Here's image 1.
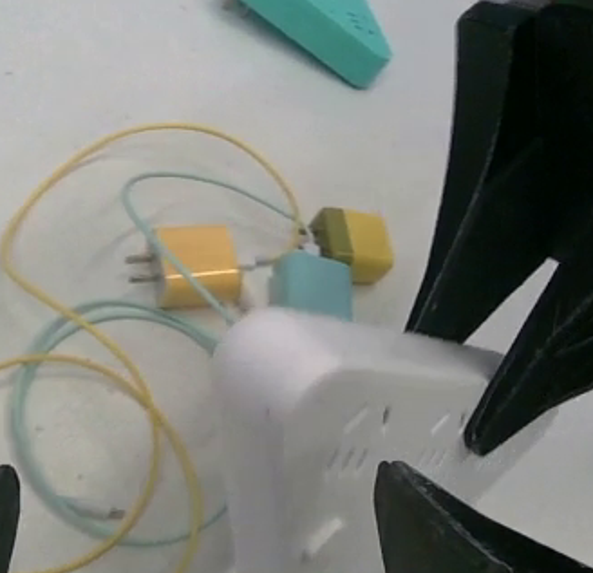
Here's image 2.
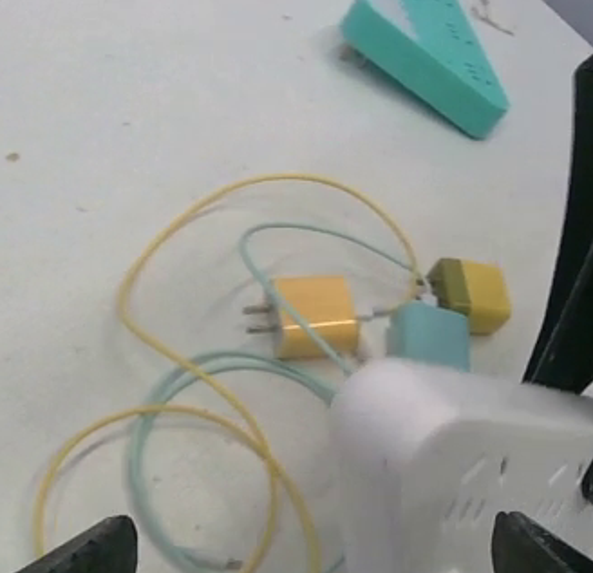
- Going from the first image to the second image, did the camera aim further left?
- Yes
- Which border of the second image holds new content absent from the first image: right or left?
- Left
